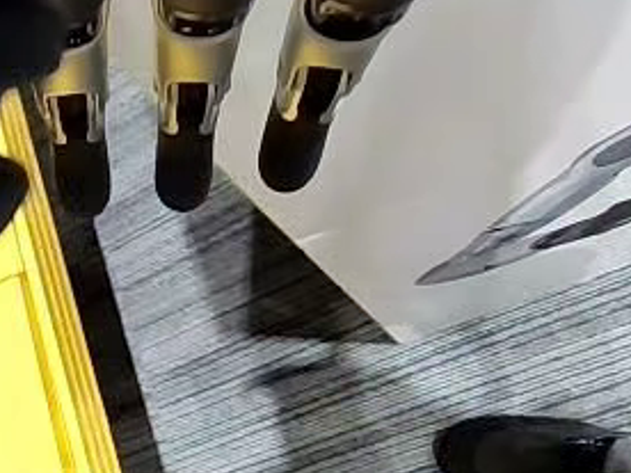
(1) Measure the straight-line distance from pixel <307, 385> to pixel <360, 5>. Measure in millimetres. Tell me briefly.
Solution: ~511 millimeters
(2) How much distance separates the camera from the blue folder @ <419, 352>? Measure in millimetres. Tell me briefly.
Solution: I can't find the blue folder in this picture.
